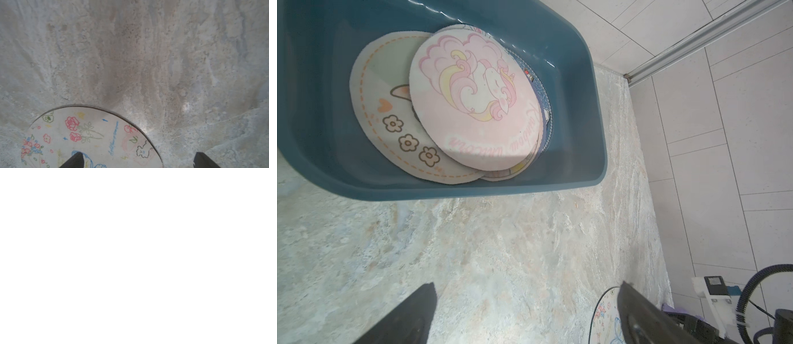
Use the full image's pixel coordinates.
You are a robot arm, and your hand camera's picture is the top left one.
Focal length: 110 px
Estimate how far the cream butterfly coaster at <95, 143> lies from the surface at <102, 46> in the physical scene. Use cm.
10.1cm or so.

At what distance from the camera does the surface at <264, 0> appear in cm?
About 9.0cm.

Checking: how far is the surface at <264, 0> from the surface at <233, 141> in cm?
That's roughly 12.0cm.

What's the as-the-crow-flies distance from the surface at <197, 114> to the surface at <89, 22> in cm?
My estimate is 13.3cm.

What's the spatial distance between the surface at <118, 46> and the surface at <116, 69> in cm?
Roughly 2.0cm in a straight line.

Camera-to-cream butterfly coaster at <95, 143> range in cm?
13.2cm or so.

